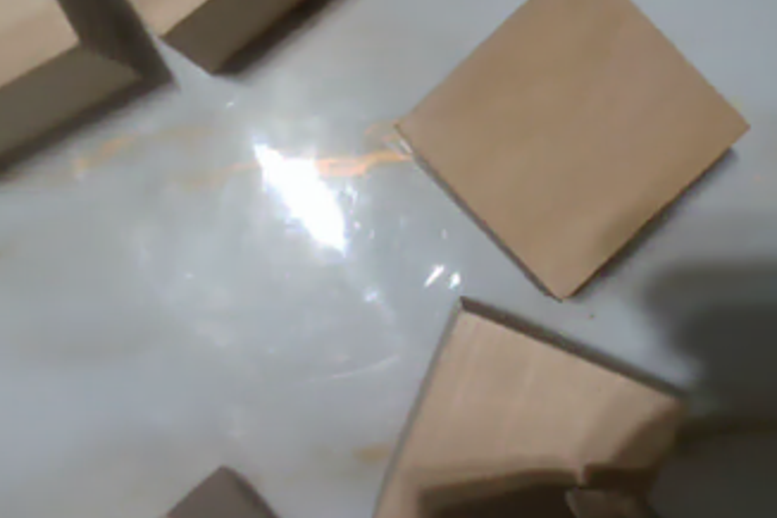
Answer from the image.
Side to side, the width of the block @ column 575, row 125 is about 6 centimeters.
